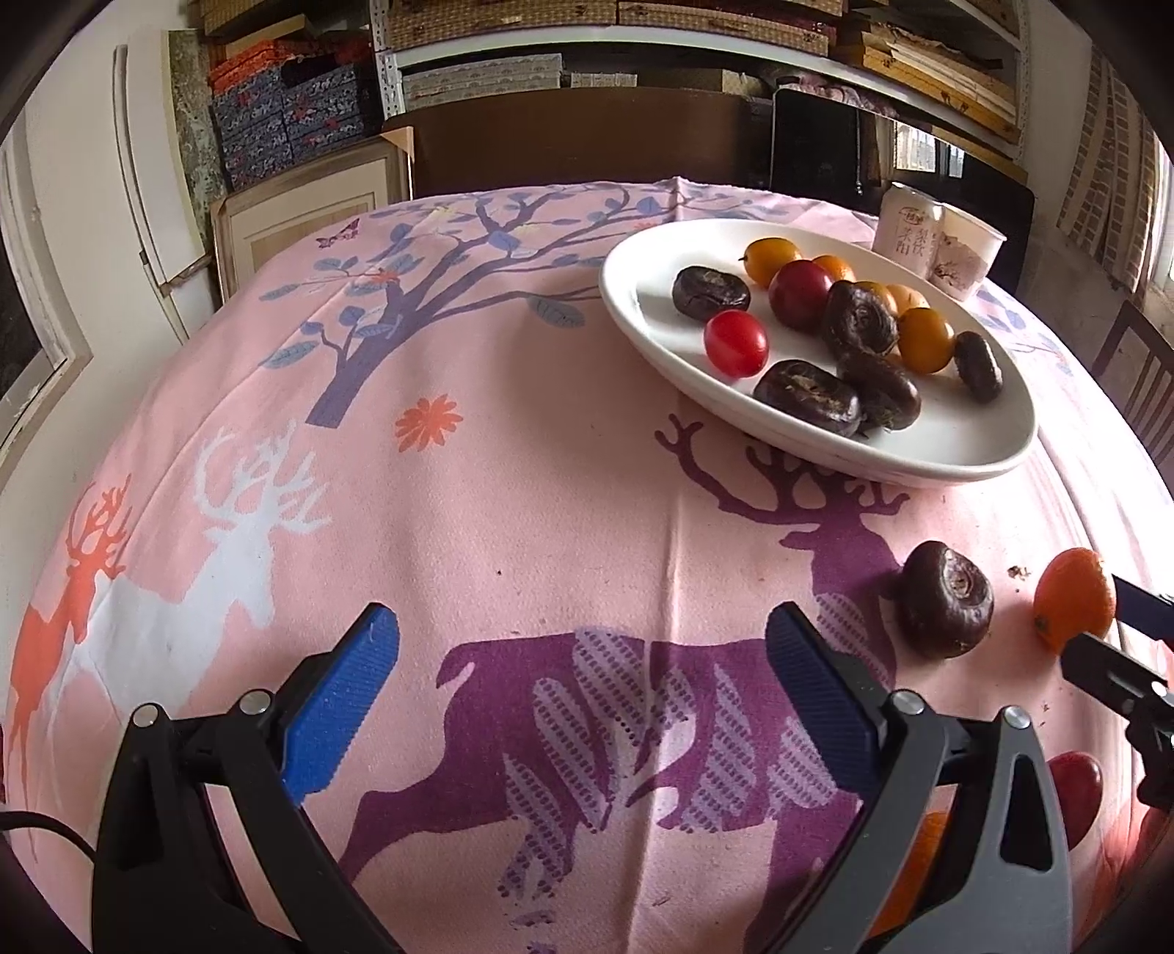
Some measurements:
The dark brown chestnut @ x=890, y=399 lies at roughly 143 mm from the camera.
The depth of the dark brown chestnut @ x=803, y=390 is 146 mm.
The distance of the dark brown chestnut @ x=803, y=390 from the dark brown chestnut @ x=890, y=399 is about 40 mm.
